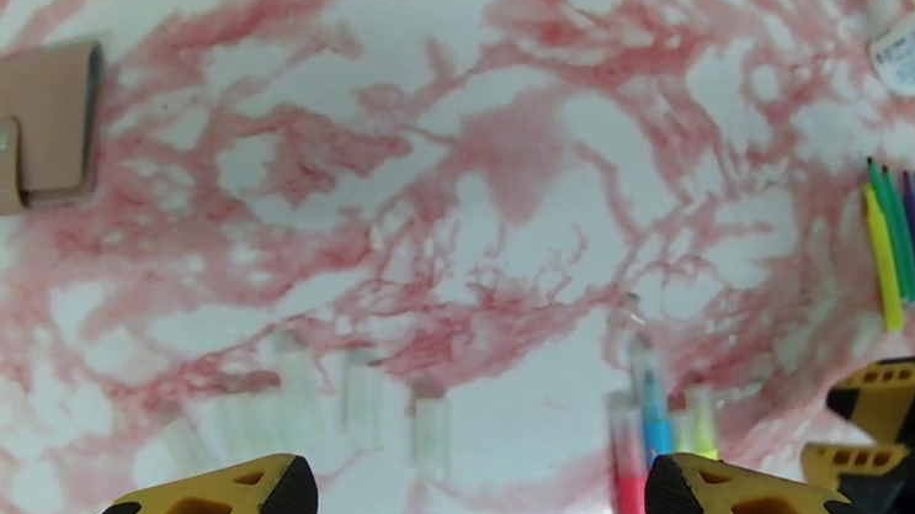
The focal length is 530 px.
**Question:** If one person said the tan wallet at column 69, row 88 is left of the green pen at column 873, row 170 and another said the green pen at column 873, row 170 is left of the tan wallet at column 69, row 88, which claim would be right, the first claim or the second claim?
**Answer:** The first claim

**Question:** Suppose the green pen at column 873, row 170 was accidentally set down in the tan wallet at column 69, row 88's spot. To return it, should it go right or left in this view?
**Answer:** Right

**Question:** With view-space z negative in front of the camera, would the green pen at column 873, row 170 or the tan wallet at column 69, row 88 have a z of smaller magnitude? Answer the green pen at column 873, row 170 or the tan wallet at column 69, row 88.
**Answer:** The tan wallet

**Question:** Sorting objects by depth in ascending order, with depth measured from the camera, which comes first, the tan wallet at column 69, row 88 or the green pen at column 873, row 170?
**Answer:** The tan wallet

